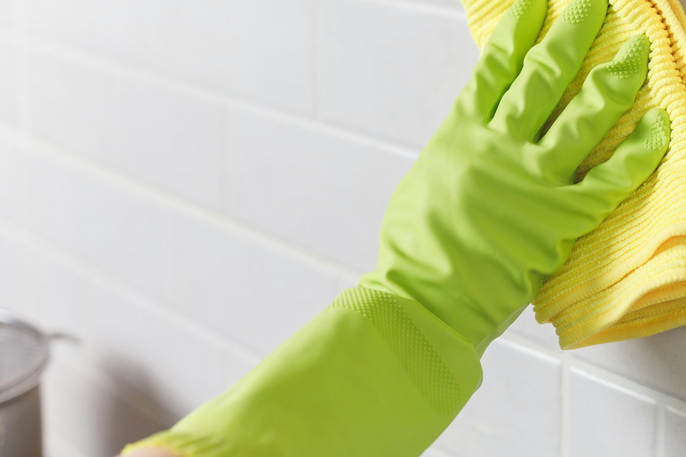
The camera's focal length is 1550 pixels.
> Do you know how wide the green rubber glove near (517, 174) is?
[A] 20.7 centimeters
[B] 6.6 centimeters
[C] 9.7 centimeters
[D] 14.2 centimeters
[C] 9.7 centimeters
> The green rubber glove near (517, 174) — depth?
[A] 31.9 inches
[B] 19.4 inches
[A] 31.9 inches
